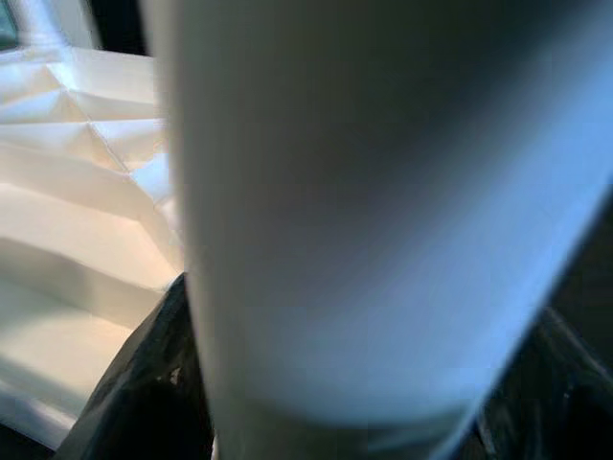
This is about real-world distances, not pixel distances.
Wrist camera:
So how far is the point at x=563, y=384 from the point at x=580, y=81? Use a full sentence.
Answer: From the point at x=563, y=384 to the point at x=580, y=81 it is 4.4 cm.
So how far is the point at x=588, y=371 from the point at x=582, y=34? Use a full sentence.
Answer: From the point at x=588, y=371 to the point at x=582, y=34 it is 4.7 cm.
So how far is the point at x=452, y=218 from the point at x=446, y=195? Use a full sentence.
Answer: From the point at x=452, y=218 to the point at x=446, y=195 it is 0.3 cm.
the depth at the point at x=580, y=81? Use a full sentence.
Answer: The point at x=580, y=81 appears at a camera distance of 5.7 cm.
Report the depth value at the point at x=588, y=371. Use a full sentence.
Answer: The point at x=588, y=371 sits 5.5 cm from the camera.
